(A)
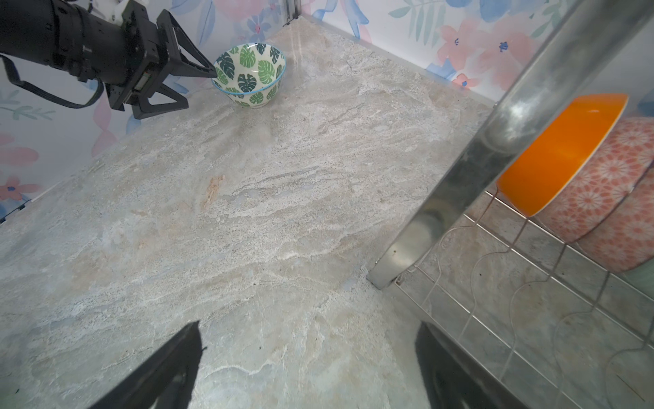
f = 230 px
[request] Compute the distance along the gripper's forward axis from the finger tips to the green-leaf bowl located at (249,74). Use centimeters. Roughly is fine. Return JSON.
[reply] {"value_cm": 42}
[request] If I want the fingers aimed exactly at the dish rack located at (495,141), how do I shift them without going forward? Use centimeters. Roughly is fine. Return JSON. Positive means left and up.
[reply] {"left_cm": -9, "up_cm": 6}
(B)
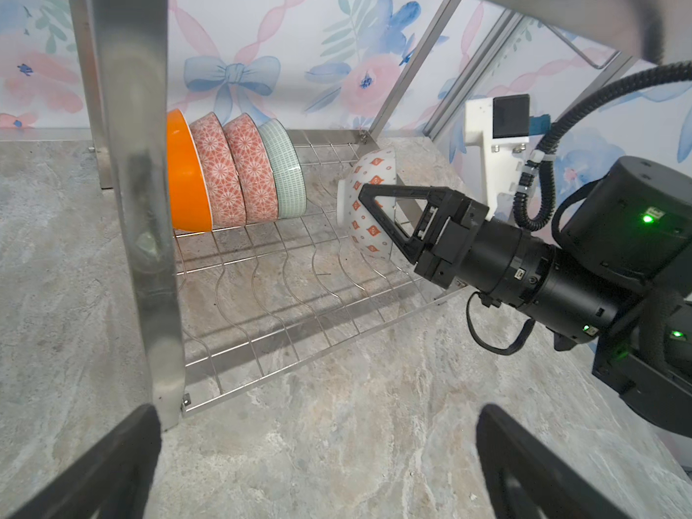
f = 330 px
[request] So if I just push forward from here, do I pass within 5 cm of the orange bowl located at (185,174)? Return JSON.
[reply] {"value": false}
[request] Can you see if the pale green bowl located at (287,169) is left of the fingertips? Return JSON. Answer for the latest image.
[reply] {"value": true}
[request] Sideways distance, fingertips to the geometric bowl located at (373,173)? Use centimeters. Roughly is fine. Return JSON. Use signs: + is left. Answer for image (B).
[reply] {"left_cm": -5}
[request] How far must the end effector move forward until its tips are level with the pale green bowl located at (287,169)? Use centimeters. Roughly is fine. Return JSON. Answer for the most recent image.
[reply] {"value_cm": 28}
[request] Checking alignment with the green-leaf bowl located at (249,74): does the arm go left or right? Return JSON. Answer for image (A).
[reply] {"value": "left"}
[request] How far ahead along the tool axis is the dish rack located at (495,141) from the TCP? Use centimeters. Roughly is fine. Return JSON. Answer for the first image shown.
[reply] {"value_cm": 4}
